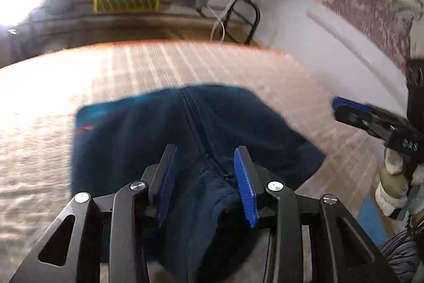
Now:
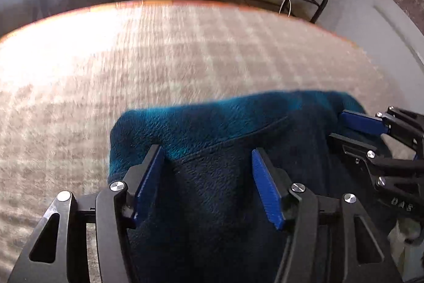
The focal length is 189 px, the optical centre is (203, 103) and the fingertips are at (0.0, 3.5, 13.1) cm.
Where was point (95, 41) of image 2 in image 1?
[71, 78]
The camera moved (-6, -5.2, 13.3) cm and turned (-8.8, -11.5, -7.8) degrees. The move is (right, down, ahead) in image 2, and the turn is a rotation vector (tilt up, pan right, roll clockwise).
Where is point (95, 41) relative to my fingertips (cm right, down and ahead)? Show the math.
Match in image 1: (71, 78)
Lens distortion: too large to triangulate
Depth by eye ≈ 24.2 cm
Right of the camera ≈ -16.3 cm
Down from the camera ≈ -9.4 cm
From the fingertips = (right, down, depth) - fingertips = (-16.3, -9.4, 24.2) - (0.0, 3.5, 13.1) = (-16.3, -12.9, 11.1) cm
If I closed now, would that point be between the fingertips? no
